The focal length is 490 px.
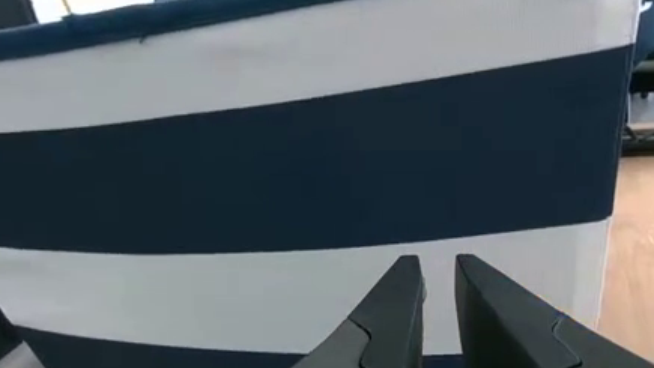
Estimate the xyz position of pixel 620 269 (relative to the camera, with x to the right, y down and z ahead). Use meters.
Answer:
(0.258, 0.076, 0.398)

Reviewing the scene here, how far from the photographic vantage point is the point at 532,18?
0.146m

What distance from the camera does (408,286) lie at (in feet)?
0.284

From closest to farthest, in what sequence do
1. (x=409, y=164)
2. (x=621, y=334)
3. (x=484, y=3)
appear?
(x=484, y=3) < (x=409, y=164) < (x=621, y=334)

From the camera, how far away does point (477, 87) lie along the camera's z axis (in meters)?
0.158

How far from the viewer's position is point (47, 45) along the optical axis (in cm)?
18.7

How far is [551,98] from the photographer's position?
155 millimetres

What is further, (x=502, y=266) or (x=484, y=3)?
(x=502, y=266)

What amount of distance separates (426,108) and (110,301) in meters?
0.194

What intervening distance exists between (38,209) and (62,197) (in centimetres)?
2.0

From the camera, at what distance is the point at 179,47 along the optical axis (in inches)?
6.80

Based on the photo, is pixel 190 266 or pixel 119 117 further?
pixel 190 266

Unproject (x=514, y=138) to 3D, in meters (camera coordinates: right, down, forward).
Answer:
(0.066, -0.016, 0.164)

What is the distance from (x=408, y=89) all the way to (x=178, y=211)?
11.1cm

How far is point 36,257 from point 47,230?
2.6cm

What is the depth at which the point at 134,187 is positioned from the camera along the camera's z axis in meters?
0.213

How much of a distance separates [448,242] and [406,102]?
0.194 ft

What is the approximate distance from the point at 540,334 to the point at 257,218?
0.491 ft

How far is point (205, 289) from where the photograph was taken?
232mm

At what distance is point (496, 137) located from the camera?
0.540 feet

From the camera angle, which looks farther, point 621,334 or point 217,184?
point 621,334

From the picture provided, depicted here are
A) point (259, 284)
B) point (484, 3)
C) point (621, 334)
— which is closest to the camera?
point (484, 3)

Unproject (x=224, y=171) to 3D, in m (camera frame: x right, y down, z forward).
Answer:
(-0.039, -0.005, 0.195)
